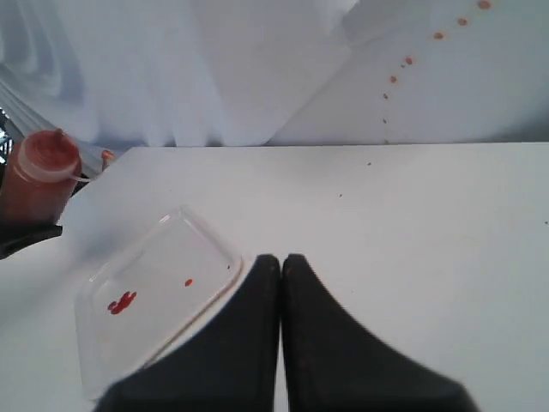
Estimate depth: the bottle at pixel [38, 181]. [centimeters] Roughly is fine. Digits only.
49
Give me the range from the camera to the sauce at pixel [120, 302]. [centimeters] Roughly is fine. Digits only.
53
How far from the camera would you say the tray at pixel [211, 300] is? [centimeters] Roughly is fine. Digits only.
43
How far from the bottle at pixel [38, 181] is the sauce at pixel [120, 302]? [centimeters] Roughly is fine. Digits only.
18
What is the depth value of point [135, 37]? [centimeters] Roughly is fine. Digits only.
69
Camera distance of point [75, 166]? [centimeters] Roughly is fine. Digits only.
51
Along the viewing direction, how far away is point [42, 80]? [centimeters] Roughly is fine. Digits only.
125
